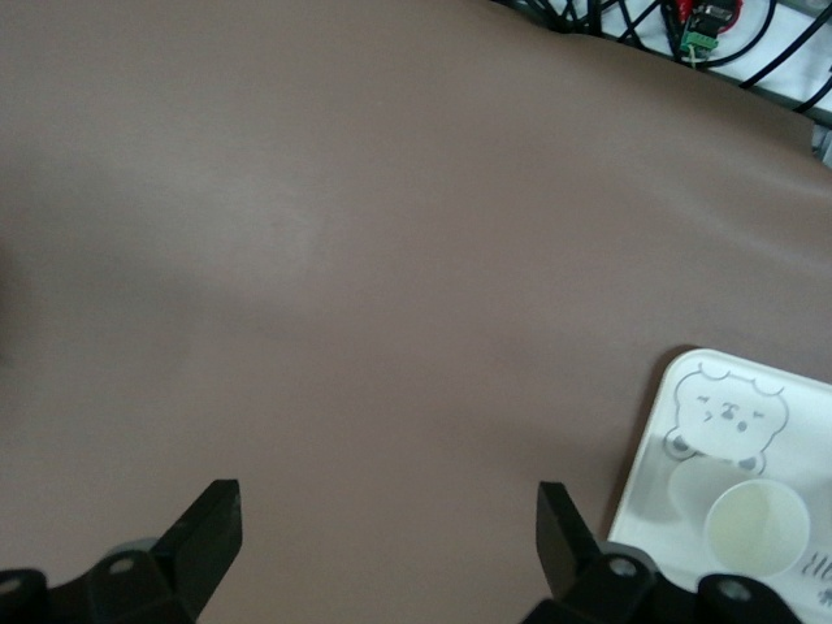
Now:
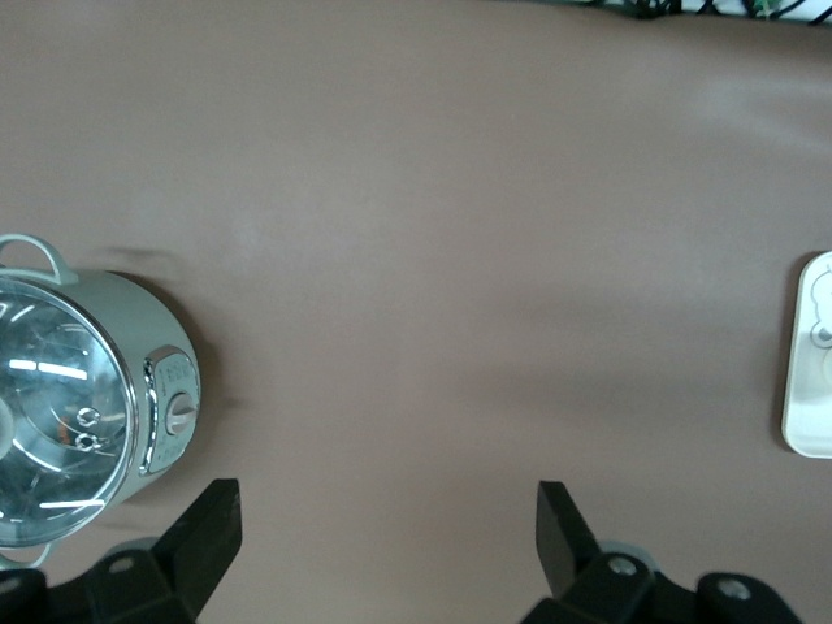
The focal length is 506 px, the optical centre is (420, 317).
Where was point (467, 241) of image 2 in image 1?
[297, 233]
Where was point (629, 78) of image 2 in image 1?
[524, 94]
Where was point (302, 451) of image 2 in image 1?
[55, 429]
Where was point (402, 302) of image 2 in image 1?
[207, 285]
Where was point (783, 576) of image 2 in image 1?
out of view
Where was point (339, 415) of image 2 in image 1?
[108, 397]
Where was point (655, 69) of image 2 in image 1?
[555, 91]
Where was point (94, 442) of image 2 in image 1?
out of view
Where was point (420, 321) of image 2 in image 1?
[223, 313]
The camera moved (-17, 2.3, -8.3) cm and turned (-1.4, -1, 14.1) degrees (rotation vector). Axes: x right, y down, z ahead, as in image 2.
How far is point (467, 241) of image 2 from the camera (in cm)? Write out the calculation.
Match in image 1: (297, 233)
Lens distortion: small
With the camera's turn undone = (297, 233) rotated by (1.4, 1, -14.1) degrees = (288, 252)
Shift in x = 288 − 467 = -179 px
Pixels from centre = 288 − 420 = -132 px
Depth = (focal length × move right − pixels from centre × move ahead) ÷ shift = (506 × (-17) − (-132) × (-8.3)) ÷ (-179) = (-8602 − 1095.6) ÷ (-179) = -9697.6 ÷ (-179) = 54.2 cm
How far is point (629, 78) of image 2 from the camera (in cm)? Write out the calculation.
Match in image 1: (524, 94)
Lens distortion: small
With the camera's turn undone = (524, 94) rotated by (1.4, 1, -14.1) degrees = (474, 58)
Shift in x = 474 − 629 = -155 px
Pixels from centre = 474 − 420 = 54 px
Depth = (focal length × move right − pixels from centre × move ahead) ÷ shift = (506 × (-17) − 54 × (-8.3)) ÷ (-155) = (-8602 − (-448.2)) ÷ (-155) = -8153.8 ÷ (-155) = 52.6 cm
